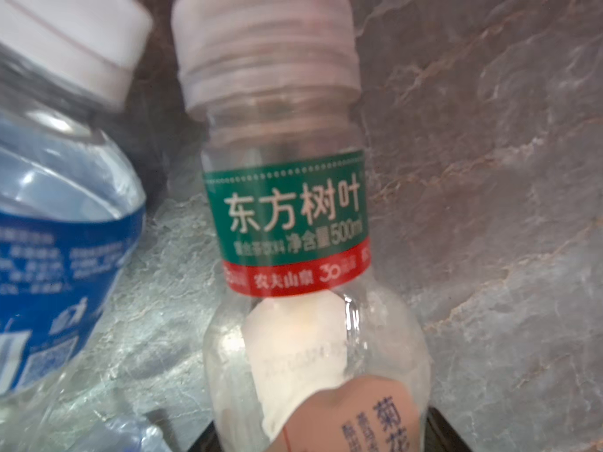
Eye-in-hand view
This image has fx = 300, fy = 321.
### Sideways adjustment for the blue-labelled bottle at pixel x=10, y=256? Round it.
0.06 metres to the left

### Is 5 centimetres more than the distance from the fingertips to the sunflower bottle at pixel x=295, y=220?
no

